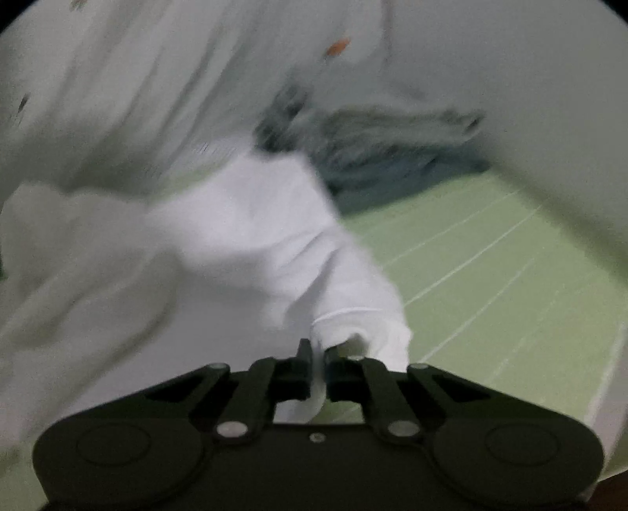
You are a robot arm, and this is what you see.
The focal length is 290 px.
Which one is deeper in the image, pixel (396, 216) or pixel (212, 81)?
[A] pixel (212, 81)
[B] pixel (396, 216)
A
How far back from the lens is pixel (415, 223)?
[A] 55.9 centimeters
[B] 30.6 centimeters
B
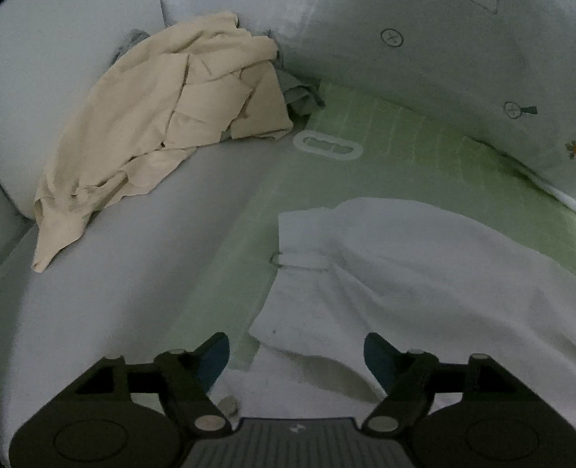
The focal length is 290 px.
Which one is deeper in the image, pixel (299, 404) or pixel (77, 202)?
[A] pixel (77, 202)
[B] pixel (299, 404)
A
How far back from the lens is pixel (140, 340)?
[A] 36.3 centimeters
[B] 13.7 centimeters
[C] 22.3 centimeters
C
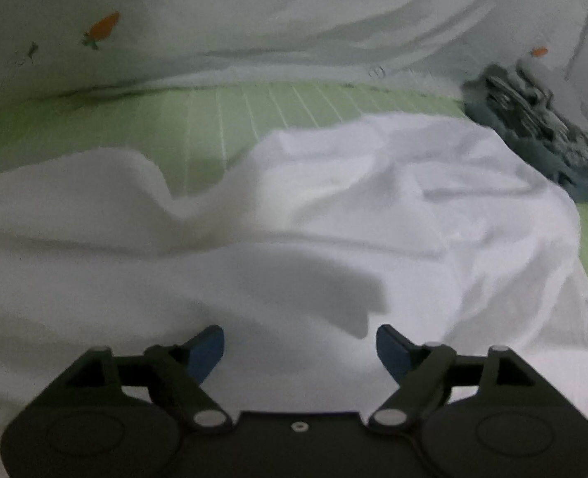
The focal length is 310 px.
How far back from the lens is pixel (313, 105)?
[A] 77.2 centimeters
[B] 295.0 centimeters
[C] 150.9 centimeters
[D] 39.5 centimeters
D
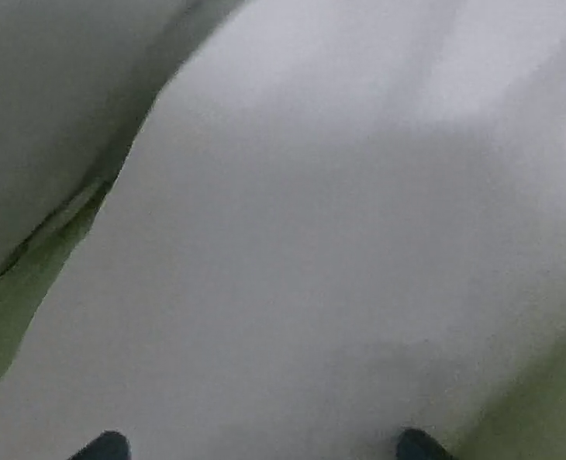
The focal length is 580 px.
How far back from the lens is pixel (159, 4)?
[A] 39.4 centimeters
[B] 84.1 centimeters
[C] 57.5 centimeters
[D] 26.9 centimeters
A
